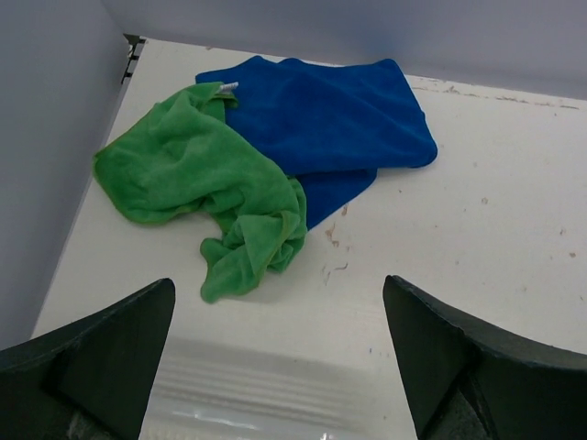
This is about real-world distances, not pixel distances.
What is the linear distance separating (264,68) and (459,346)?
1.393 ft

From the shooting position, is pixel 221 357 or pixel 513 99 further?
pixel 513 99

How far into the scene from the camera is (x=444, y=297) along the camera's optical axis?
0.38 metres

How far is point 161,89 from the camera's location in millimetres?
465

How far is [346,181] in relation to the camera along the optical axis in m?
0.41

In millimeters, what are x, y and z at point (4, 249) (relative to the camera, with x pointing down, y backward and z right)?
(28, -369, -308)

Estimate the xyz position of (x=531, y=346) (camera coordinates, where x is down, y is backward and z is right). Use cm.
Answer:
(2.7, -7.8, 5.1)

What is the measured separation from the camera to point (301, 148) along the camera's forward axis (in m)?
0.40

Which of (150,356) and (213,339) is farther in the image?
(213,339)

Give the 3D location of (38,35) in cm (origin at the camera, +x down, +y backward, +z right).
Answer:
(-19.6, -36.9, -27.3)

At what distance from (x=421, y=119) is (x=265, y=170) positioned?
20.7 cm

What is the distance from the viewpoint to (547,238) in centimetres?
39.5

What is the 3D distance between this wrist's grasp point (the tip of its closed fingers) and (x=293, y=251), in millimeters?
230

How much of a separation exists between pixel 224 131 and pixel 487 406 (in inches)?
12.37

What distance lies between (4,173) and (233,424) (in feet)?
1.11

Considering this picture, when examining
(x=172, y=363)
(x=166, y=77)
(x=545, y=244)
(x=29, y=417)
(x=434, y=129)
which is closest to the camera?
(x=29, y=417)

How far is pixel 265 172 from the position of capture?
34.7cm

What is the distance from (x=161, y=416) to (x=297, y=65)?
413 mm

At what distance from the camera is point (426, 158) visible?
0.40 metres

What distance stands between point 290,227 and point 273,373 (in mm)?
160

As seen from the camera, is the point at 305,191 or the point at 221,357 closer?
the point at 221,357

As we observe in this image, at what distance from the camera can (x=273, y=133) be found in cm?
40.3

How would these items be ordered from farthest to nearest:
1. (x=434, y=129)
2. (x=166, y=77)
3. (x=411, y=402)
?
(x=166, y=77) > (x=434, y=129) > (x=411, y=402)

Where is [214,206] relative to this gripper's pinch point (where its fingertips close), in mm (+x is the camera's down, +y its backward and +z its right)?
(-41, -227, -81)

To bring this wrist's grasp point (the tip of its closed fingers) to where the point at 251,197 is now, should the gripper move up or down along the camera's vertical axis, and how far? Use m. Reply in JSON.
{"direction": "up", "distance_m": 0.049}

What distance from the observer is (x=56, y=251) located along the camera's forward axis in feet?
1.41

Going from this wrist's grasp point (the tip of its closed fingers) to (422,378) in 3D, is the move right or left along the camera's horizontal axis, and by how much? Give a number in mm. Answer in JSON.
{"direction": "right", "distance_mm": 45}
